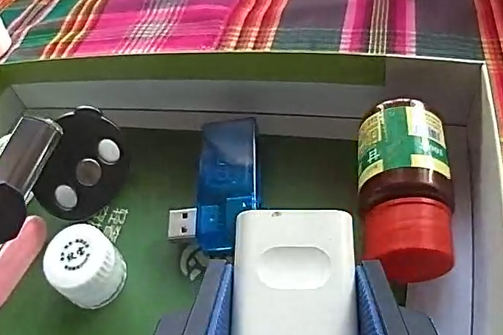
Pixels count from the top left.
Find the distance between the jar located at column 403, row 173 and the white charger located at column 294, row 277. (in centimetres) 4.8 cm
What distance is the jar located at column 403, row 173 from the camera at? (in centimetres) 13.5 cm
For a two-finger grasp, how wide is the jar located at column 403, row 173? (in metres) 0.030 m
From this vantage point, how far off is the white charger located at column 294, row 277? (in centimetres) 11.4 cm
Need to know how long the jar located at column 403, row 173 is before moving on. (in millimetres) 61 mm
